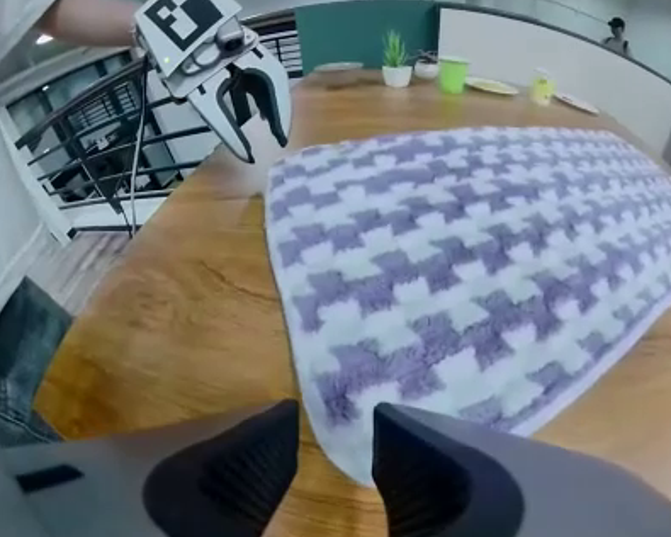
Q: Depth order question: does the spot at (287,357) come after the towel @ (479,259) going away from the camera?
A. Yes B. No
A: B.
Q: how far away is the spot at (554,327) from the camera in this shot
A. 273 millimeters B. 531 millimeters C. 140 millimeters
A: C.
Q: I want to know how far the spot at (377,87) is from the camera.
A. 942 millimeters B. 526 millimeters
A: B.
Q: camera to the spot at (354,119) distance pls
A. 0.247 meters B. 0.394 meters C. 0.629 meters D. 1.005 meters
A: B.
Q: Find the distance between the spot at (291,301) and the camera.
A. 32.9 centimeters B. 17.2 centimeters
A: B.
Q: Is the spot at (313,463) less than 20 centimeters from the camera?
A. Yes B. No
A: A.
